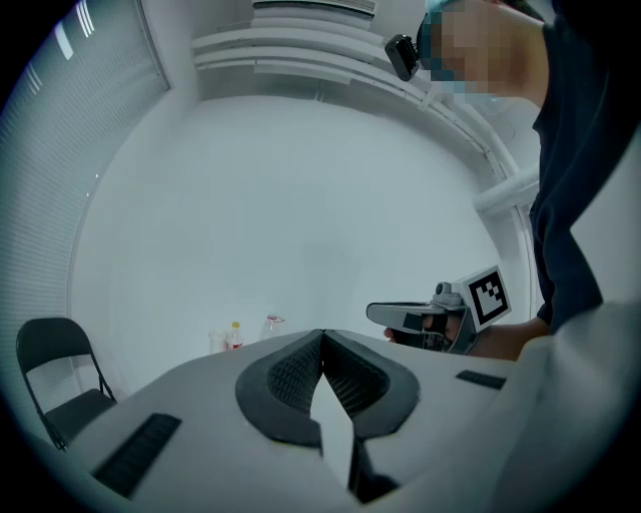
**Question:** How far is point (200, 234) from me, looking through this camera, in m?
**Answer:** Estimated at 0.600 m.

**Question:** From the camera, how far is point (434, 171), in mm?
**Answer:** I'd say 1013 mm.

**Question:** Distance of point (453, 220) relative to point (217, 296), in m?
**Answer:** 1.541 m or so.

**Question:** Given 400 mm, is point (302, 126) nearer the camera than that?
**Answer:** no

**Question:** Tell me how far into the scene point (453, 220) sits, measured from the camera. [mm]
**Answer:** Point (453, 220) sits about 913 mm away.

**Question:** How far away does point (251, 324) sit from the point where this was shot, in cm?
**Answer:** Somewhere near 55.8 cm.

